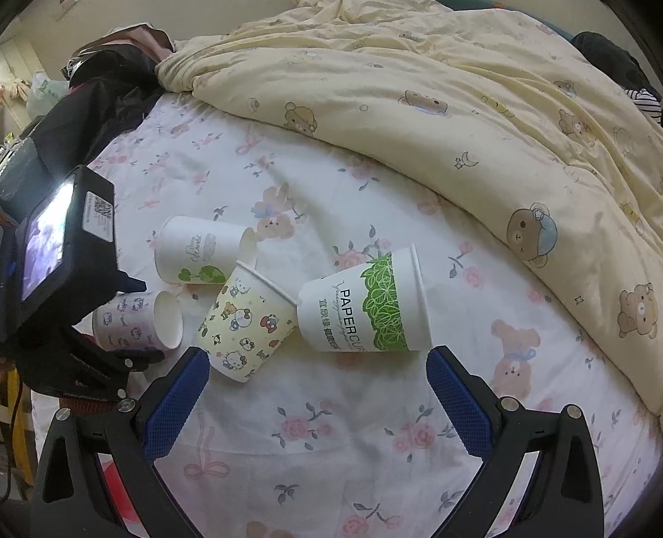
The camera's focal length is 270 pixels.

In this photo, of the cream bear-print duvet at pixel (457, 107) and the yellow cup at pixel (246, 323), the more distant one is the cream bear-print duvet.
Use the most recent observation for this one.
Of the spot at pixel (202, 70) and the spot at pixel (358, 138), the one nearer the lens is the spot at pixel (358, 138).
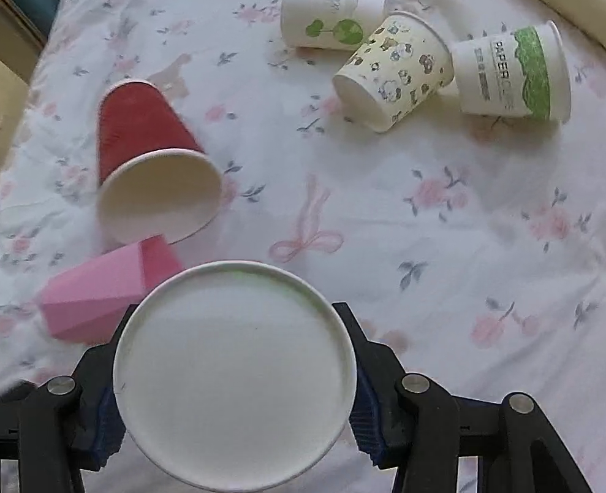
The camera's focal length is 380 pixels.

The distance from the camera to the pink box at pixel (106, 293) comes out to 202 mm.
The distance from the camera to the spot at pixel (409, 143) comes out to 259 mm.
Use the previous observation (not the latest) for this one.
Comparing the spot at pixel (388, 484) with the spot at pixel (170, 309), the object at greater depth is the spot at pixel (170, 309).
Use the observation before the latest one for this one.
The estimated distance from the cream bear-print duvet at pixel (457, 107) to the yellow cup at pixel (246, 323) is 303 mm.
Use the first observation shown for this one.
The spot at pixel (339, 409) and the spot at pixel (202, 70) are 627 mm apart.
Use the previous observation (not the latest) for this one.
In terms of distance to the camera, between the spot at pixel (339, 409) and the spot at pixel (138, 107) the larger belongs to the spot at pixel (138, 107).
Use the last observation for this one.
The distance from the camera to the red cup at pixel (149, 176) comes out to 212 mm.
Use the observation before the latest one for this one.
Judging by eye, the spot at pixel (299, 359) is 201 mm from the camera.
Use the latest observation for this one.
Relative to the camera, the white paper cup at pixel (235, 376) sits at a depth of 79 mm.
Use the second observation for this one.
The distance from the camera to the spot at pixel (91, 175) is 307 mm.
